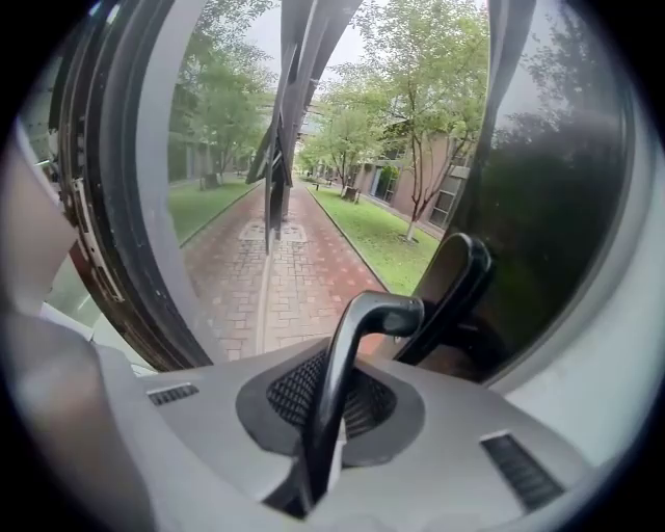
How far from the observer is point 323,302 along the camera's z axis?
1.659 m

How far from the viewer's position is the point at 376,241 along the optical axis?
3411 millimetres

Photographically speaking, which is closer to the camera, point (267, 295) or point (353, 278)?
point (267, 295)

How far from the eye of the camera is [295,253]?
2.399m

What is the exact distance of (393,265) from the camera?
2.654 meters

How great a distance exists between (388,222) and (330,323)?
14.863 ft

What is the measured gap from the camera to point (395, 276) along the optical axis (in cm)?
235.6

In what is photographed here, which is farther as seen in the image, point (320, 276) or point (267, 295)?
point (320, 276)

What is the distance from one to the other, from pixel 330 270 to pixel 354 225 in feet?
7.235

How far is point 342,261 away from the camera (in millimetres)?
2498

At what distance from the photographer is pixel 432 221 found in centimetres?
644.9

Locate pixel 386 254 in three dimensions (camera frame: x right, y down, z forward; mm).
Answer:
(1032, -185, 2986)

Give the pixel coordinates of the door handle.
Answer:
(384,311)

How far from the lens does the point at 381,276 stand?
7.505 feet

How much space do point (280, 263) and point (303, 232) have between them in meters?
1.264

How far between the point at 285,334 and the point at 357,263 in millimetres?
1640

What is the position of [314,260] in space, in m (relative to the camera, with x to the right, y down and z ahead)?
(-0.301, -0.047, 2.341)
